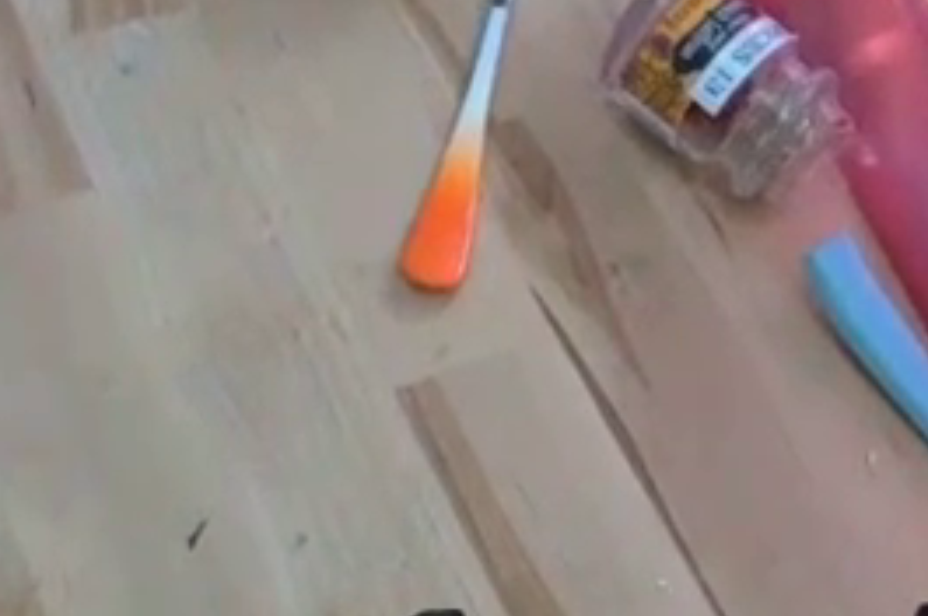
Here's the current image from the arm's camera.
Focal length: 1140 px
open gripper how much for the small jar located at (709, 78)? Use a full sentence.
=> To grasp the small jar located at (709, 78), the gripper must open about 3.9 cm.
Tell me the actual length of the small jar located at (709, 78). Use a full sentence.
=> At its longest, the small jar located at (709, 78) measures roughly 5.9 cm.
Report the depth value at the small jar located at (709, 78). Use a full sentence.
=> In camera coordinates, the small jar located at (709, 78) has a depth of 28.3 cm.
